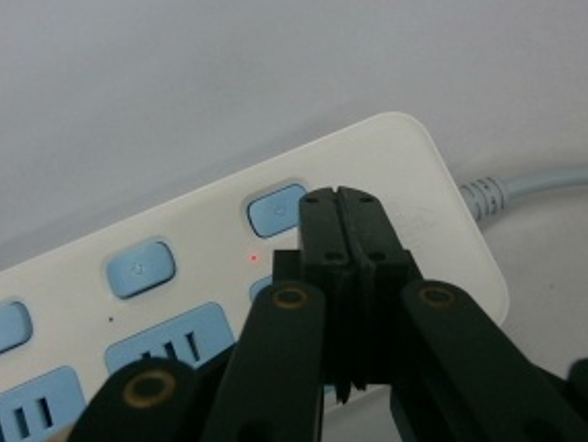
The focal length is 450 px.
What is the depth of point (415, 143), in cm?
13.3
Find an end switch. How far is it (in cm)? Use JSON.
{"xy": [277, 209], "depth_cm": 12.8}
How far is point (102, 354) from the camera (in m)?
0.120
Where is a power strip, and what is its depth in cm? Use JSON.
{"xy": [172, 257], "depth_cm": 12.5}
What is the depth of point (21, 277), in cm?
12.5
